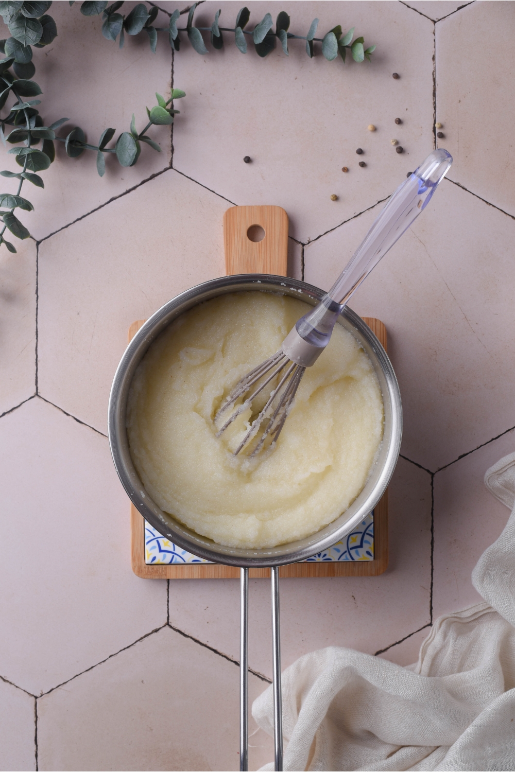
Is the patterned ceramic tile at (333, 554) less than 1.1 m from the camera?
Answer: yes
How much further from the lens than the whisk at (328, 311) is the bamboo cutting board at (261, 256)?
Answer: approx. 0.113 m
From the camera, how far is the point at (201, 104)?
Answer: approx. 0.581 m
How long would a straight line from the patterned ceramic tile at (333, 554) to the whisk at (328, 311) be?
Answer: approx. 0.195 m
